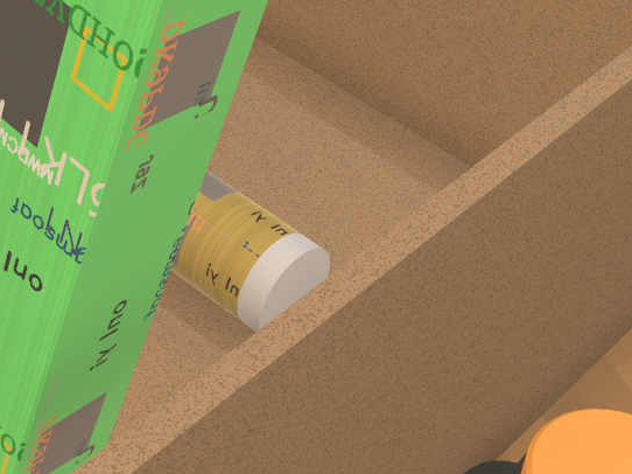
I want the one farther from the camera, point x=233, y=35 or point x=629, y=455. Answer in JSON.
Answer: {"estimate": "point x=629, y=455"}
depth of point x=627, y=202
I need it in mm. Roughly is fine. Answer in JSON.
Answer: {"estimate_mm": 671}
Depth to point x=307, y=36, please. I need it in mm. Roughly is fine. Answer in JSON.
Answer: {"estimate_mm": 917}
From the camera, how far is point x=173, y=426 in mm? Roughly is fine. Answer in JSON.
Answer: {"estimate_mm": 441}
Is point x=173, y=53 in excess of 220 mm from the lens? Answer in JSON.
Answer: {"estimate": true}
